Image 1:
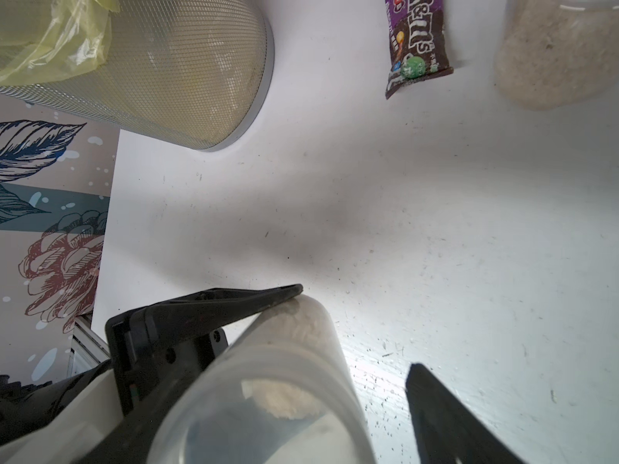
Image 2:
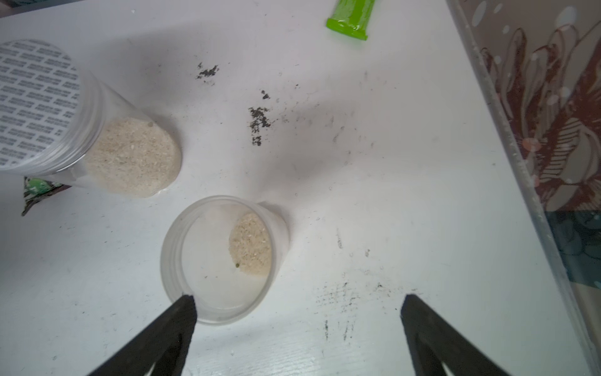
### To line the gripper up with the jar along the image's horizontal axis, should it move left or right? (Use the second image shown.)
left

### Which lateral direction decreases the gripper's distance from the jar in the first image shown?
right

